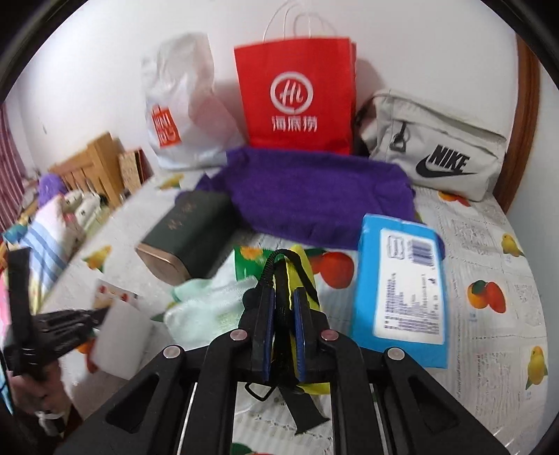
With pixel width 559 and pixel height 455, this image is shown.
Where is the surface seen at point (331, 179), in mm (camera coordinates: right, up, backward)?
(89, 109, -386)

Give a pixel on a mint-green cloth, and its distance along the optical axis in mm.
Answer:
(210, 301), 167 mm

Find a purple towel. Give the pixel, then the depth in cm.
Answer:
(314, 196), 35.0 cm

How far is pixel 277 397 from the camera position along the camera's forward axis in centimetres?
15.3

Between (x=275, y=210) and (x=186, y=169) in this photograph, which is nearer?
(x=275, y=210)

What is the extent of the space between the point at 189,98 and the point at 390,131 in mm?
400

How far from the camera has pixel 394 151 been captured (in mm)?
351

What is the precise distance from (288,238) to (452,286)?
0.231 meters

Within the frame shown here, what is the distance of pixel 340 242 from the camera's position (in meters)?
0.263

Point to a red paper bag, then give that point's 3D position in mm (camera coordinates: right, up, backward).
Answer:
(297, 94), at (24, 272, -343)

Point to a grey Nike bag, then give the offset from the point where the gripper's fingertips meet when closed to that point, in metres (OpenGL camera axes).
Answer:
(437,147), offset (0.286, 0.206, -0.174)

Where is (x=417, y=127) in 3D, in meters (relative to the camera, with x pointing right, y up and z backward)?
(0.248, 0.206, -0.306)

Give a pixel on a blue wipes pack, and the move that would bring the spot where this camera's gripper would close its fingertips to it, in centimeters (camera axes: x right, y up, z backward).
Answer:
(397, 290), offset (9.3, -0.7, -2.9)

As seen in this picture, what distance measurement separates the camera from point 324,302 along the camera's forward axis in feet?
0.730

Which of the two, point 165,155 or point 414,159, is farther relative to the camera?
point 165,155

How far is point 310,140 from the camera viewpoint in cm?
40.4

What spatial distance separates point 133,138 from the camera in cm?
65.2

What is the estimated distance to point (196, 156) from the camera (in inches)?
17.13

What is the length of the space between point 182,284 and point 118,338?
10.1 centimetres

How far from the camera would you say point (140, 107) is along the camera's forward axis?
0.547m

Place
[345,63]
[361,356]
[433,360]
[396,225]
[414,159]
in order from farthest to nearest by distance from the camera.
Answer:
[414,159] → [345,63] → [396,225] → [433,360] → [361,356]

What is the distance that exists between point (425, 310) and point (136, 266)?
1.210 feet
